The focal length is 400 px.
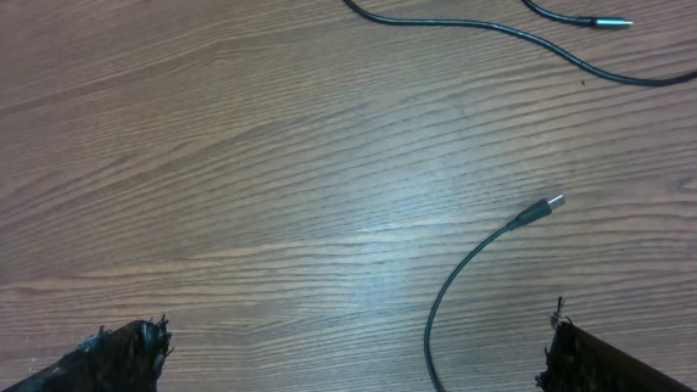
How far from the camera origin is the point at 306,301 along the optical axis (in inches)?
14.51

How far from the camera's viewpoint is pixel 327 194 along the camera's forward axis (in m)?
0.38

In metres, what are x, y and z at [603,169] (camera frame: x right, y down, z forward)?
(0.212, -0.022, 0.320)

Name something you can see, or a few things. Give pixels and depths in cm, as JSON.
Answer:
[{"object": "silver-tipped plug", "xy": [544, 207], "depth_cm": 32.2}, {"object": "slim plug", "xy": [608, 23], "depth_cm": 32.9}]

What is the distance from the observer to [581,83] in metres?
0.33

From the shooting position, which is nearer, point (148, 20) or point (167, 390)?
point (167, 390)

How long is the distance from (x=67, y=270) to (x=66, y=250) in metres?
0.02

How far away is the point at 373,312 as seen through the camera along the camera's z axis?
35.3 cm

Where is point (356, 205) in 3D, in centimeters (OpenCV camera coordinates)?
(0.8, 0.9, 36.8)

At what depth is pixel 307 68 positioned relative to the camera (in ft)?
1.30

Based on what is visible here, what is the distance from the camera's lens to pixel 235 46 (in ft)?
1.38

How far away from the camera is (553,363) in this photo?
9.2 centimetres

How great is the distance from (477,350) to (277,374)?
7.19 inches

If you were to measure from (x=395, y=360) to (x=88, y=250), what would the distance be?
34.6 cm

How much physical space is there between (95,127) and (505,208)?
44.3 centimetres

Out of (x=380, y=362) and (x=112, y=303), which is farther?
(x=112, y=303)

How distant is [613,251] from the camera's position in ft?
1.02

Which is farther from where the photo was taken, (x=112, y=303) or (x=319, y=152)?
(x=112, y=303)
